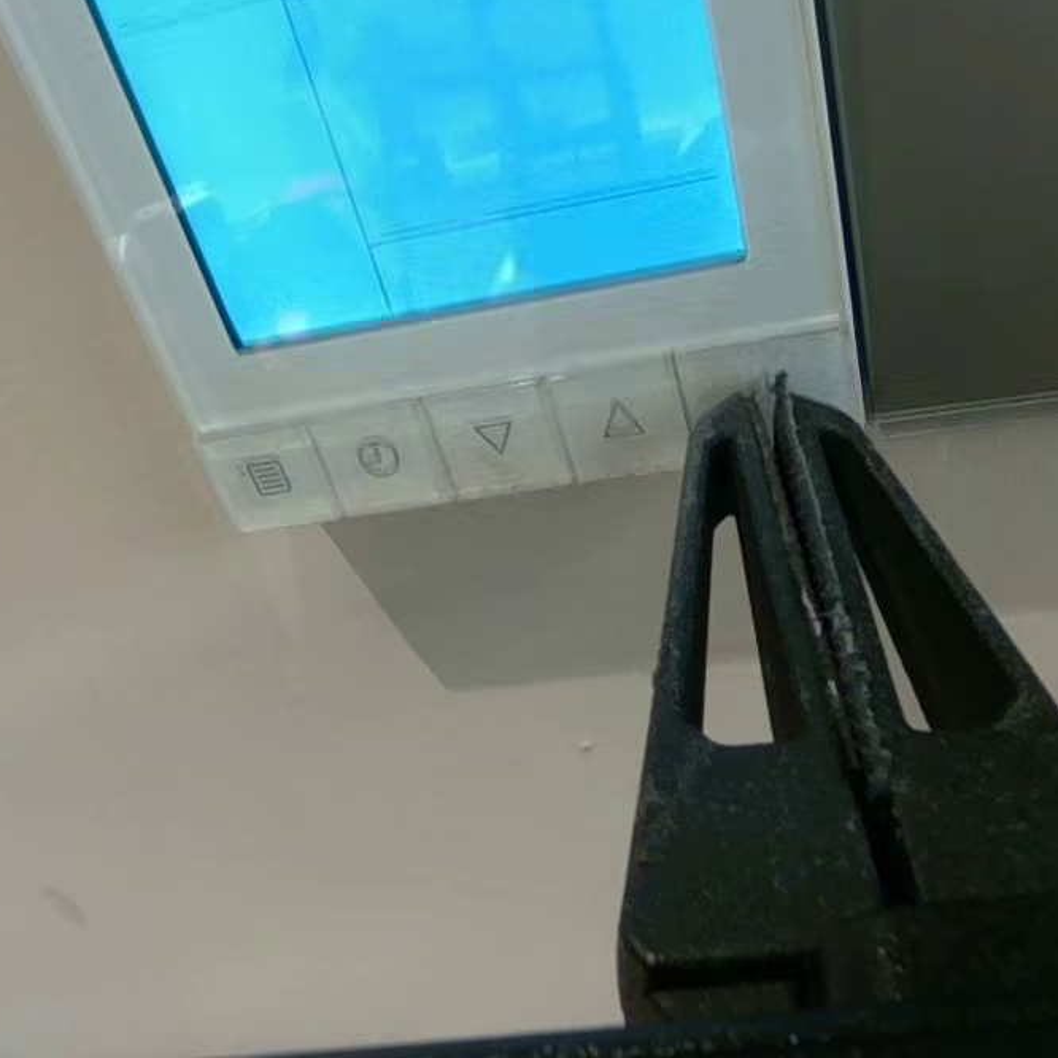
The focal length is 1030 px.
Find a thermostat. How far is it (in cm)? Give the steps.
Pixel: (440, 139)
Endpoints: (93, 223), (828, 135)
Size in pixels = √((828 − 93)² + (223 − 135)²) = 740 px
Physical size ≈ 8.3 cm
Distance = focal length × physical size ÷ size in pixels = 1030 × 8.3 ÷ 740 = 11.6 cm
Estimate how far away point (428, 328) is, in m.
0.12
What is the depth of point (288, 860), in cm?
19.5
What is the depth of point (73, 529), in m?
0.16
